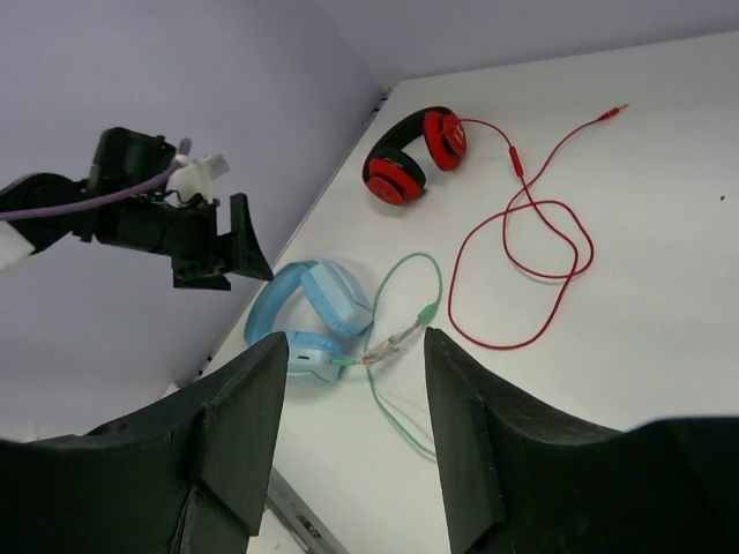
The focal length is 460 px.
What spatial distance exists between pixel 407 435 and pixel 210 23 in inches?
27.87

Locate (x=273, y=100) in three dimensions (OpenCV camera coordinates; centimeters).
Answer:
(-18.1, -33.0, 83.5)

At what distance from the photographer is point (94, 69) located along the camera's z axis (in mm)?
659

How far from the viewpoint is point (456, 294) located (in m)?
0.547

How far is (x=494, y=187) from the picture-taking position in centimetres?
60.3

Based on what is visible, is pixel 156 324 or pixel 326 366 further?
pixel 156 324

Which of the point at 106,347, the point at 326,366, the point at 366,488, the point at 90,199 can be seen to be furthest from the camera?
the point at 106,347

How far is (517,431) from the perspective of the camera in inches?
2.64

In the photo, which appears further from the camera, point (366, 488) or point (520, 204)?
point (520, 204)

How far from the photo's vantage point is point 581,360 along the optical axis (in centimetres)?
41.7

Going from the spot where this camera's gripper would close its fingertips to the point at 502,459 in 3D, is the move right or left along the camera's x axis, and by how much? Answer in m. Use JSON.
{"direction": "right", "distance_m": 0.022}

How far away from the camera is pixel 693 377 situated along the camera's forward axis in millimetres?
357

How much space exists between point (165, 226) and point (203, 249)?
0.057 m

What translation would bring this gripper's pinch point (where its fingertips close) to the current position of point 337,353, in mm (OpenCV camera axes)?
(-36, 69, 403)

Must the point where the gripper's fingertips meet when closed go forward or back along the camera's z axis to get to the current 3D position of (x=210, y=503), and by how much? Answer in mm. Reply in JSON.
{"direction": "back", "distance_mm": 73}

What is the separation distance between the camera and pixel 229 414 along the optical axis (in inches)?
3.40

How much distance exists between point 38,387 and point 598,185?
841 mm

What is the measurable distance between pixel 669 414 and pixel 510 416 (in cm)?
35.7

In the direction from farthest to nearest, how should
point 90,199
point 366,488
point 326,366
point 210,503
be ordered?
1. point 326,366
2. point 366,488
3. point 90,199
4. point 210,503

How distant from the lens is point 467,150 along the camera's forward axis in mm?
675

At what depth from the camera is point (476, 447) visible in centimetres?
7.3

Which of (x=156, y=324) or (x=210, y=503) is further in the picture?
(x=156, y=324)

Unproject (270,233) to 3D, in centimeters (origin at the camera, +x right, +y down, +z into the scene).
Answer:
(-19.6, -9.1, 88.8)

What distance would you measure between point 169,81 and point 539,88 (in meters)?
0.571

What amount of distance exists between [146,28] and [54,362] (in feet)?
1.762

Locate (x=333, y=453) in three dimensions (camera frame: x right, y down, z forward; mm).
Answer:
(-45, 204, 537)

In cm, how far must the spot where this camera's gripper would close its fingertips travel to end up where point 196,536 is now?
8.3
